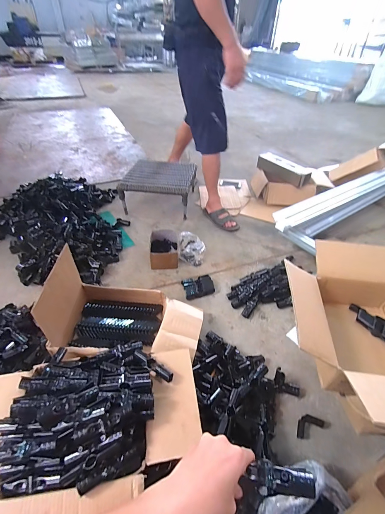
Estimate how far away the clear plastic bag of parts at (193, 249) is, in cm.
134.7
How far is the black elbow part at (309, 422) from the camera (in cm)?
76.5
